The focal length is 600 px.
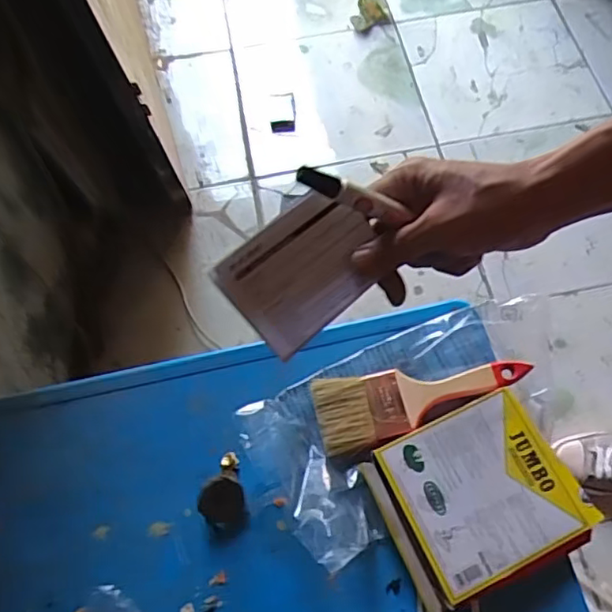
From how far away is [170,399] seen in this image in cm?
58.4

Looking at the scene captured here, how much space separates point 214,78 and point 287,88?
17.7 cm

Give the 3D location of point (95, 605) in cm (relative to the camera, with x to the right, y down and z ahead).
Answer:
(-17.5, 25.0, 50.4)

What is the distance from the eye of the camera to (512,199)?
36.0cm

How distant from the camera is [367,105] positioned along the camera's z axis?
52.93 inches

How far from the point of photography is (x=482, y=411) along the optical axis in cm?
52.4

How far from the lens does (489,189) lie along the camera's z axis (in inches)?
14.13

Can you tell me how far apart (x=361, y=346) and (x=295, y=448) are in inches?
4.78

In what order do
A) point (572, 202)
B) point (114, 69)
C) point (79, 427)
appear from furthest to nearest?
point (114, 69)
point (79, 427)
point (572, 202)

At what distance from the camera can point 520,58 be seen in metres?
1.361

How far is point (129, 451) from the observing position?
567 mm

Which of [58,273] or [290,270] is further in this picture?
[58,273]

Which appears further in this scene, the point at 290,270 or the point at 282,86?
the point at 282,86

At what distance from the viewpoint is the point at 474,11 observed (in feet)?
4.768

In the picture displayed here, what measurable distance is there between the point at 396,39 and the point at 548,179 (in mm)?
1203

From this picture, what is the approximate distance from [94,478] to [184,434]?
8.8cm

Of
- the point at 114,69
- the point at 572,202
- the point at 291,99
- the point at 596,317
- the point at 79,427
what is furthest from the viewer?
the point at 291,99

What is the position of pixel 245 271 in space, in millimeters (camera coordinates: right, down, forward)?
(-38, -22, 383)

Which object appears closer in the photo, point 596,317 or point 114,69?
point 114,69

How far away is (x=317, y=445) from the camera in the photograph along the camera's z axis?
548mm

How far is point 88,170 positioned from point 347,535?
2.792 feet

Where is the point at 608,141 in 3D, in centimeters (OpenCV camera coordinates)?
(17.8, -9.7, 34.4)

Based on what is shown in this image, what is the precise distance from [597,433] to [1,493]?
0.854m
